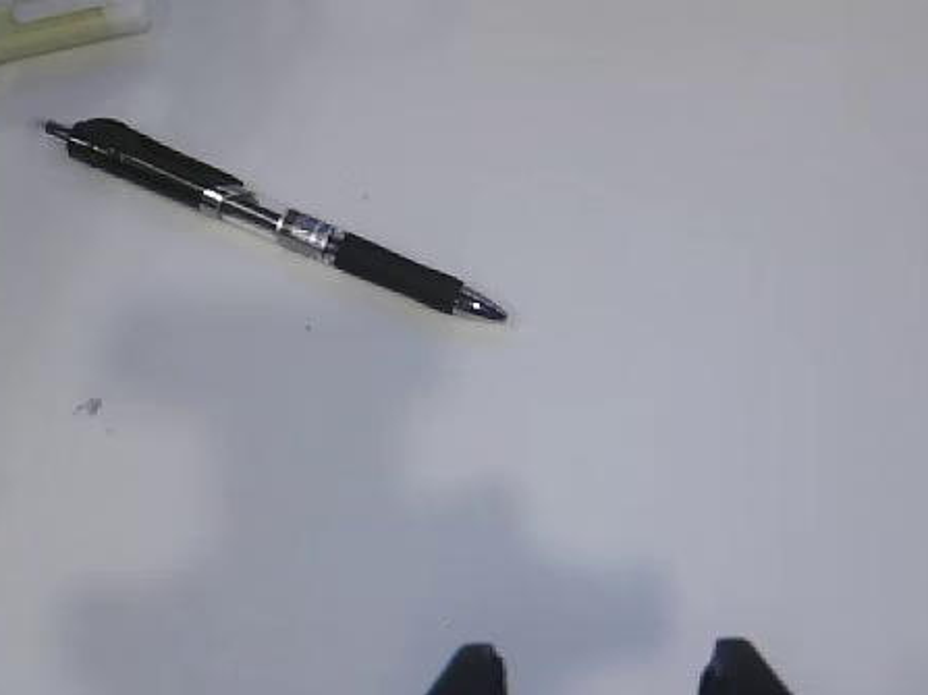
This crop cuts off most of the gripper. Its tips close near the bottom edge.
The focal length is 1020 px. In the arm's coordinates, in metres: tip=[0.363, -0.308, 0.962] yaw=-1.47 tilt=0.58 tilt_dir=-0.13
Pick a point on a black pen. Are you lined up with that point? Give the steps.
Black pen: pixel (102, 144)
Where the gripper would land: (494, 627)
Offset right in the image ≈ -0.115 m
Offset up in the image ≈ 0.143 m
Image right, in the arm's axes = (cos(yaw), sin(yaw)) = (cos(-1.47), sin(-1.47)) = (0.101, -0.995)
Image up, in the arm's axes = (-sin(yaw), cos(yaw)) = (0.995, 0.101)
Move = offset right · image right + offset up · image up = -0.115 · (0.101, -0.995) + 0.143 · (0.995, 0.101) = (0.131, 0.129) m
Goal = tip + move = (0.363, -0.308) + (0.131, 0.129) = (0.494, -0.179) m
Length of the move = √(0.131² + 0.129²) = 0.184 m
Lined up (within 0.02 m)? 0.184 ≥ 0.02, so no
